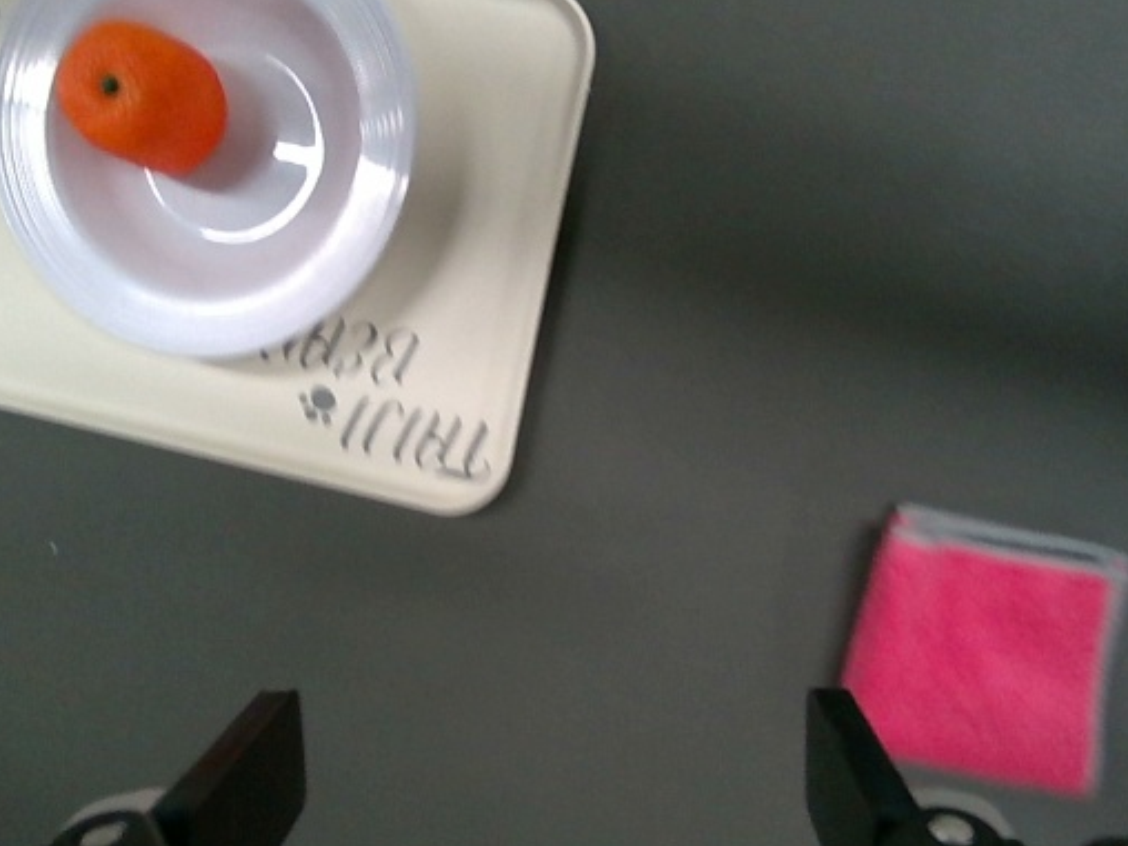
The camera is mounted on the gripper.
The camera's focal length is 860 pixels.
The estimated width of the pink cloth is 4.7 inches.
